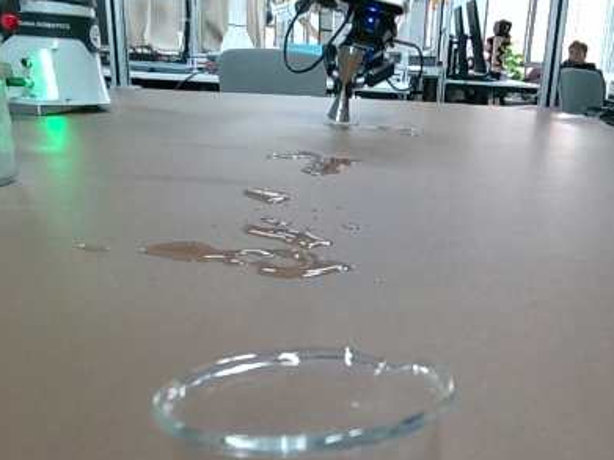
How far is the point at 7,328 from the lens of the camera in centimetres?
27.5

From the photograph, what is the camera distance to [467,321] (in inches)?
11.33

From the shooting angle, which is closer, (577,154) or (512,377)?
(512,377)

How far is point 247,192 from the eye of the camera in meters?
0.540

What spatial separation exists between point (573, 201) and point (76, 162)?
1.618 feet

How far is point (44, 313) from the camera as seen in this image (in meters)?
0.292

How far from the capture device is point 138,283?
329 millimetres

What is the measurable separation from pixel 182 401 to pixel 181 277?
9.4 cm

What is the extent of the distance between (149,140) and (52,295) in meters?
0.525

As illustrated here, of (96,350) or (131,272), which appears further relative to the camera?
(131,272)

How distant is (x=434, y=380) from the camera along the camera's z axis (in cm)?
28.9

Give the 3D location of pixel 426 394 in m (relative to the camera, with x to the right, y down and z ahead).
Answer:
(0.056, 0.078, 0.278)

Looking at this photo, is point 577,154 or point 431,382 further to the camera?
point 577,154

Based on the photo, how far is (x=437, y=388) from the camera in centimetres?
28.6

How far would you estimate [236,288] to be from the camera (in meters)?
0.325

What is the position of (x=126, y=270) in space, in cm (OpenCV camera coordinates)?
(-9.8, 2.3, 34.7)

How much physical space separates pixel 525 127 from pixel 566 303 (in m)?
0.913
